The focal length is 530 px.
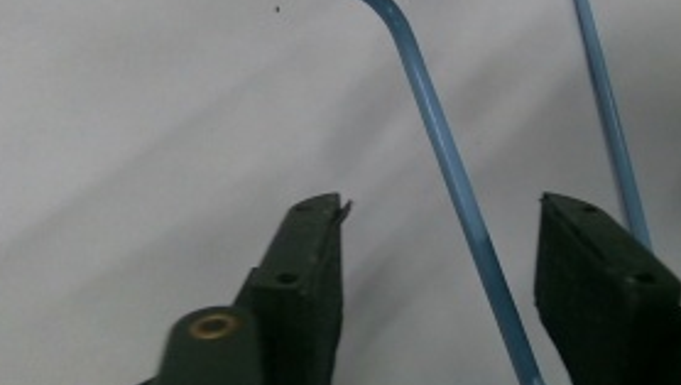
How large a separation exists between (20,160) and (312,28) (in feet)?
0.292

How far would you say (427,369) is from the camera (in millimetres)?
130

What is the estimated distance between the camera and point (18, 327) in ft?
0.411

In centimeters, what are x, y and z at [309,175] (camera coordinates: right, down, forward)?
(-0.8, -0.5, 14.9)

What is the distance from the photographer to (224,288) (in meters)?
0.134

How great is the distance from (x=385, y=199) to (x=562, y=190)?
55mm

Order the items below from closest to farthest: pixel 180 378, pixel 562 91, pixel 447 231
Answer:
1. pixel 180 378
2. pixel 447 231
3. pixel 562 91

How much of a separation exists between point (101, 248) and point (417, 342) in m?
0.082

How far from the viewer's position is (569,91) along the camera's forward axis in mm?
173

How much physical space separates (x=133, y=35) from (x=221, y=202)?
5.9 cm

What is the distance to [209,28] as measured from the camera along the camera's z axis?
16.6 cm

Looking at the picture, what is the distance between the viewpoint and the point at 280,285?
75 millimetres

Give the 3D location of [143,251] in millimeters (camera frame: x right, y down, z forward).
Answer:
(-48, 15, 135)

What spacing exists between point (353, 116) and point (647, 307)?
106mm

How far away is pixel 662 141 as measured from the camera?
6.65 inches

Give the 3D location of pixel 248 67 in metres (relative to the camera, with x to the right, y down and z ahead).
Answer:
(-0.027, -0.037, 0.161)

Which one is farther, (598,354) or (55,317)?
(55,317)

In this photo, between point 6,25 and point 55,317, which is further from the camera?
point 6,25

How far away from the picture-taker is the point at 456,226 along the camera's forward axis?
147mm

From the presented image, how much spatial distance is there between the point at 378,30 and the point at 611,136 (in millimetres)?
83

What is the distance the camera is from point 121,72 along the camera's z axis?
6.14 inches

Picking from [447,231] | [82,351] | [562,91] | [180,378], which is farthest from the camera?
[562,91]

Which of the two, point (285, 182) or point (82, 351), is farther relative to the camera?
point (285, 182)
